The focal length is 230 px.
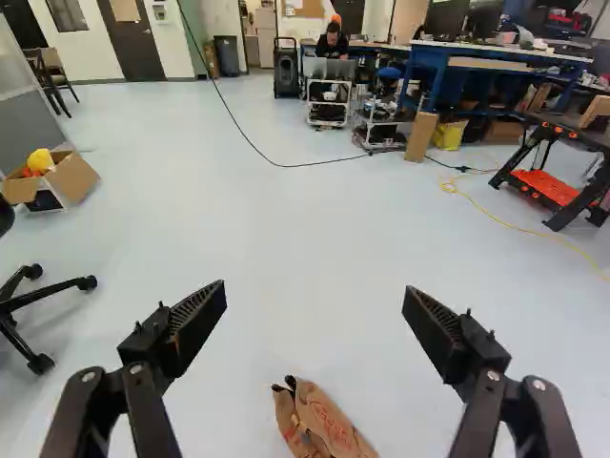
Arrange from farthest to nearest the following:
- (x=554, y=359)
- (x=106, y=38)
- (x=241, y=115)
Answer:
(x=106, y=38) > (x=241, y=115) > (x=554, y=359)

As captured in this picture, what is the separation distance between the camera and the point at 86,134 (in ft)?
10.26

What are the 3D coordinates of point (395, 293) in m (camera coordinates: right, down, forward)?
(0.456, 0.305, 1.271)

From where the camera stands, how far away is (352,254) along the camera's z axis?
58.90 inches

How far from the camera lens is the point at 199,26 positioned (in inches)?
229.52

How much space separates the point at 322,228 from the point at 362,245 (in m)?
0.33

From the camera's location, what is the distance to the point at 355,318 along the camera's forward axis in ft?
3.81

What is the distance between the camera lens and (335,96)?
3.16 m

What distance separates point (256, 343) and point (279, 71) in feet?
16.78

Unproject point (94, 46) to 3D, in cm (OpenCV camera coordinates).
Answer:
(-549.8, -484.6, 547.0)

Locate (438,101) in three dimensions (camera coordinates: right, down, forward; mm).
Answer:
(1457, -1587, 2620)

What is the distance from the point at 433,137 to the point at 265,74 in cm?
650.3

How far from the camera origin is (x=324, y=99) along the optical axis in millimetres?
3197

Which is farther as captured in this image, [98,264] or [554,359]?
[98,264]

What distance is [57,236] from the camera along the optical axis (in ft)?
5.08

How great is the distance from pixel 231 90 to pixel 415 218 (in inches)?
224.88

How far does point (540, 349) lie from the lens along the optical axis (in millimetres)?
1034

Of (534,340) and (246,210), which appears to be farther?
(246,210)

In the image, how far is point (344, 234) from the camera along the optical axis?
164.9 cm

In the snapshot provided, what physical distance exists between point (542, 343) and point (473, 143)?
2883 mm

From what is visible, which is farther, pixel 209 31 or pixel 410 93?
pixel 209 31

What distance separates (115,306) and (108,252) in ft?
1.59

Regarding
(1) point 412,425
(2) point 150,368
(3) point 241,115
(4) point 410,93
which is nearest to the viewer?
(2) point 150,368
